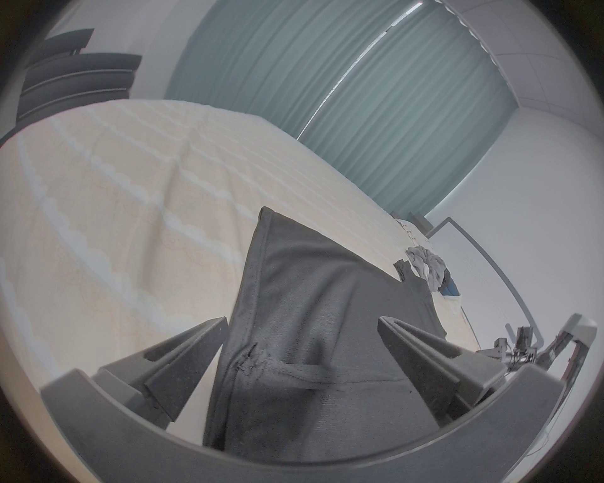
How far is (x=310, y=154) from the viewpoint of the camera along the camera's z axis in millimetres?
967

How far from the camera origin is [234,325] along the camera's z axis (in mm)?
106

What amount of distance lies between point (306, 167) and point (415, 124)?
57.63 inches

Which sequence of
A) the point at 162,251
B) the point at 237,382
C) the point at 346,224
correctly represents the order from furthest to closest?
the point at 346,224 > the point at 162,251 > the point at 237,382

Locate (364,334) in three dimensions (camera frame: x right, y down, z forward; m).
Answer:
(0.078, 0.115, 0.177)

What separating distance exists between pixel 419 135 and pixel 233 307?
76.79 inches

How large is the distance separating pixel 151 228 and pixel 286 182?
0.29 m

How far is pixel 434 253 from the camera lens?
109.8cm

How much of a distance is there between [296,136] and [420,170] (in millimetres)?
1337

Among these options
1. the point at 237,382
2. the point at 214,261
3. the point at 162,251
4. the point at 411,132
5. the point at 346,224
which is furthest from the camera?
the point at 411,132

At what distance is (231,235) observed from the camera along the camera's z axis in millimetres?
162

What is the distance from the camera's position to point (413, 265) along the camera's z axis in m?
0.63

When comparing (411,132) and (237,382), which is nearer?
(237,382)

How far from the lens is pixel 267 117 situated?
126.1 cm

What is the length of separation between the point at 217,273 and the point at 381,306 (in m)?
0.24

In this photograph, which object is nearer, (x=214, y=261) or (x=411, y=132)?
(x=214, y=261)

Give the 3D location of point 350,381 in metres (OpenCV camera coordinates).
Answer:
(0.047, 0.133, 0.121)

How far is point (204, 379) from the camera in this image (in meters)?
0.07

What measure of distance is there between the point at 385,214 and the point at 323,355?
1.30 metres

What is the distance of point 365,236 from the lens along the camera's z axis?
1.437 ft

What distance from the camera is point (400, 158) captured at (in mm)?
1373

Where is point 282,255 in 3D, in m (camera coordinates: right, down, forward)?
(-0.021, 0.016, 0.183)

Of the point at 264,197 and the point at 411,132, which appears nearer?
the point at 264,197
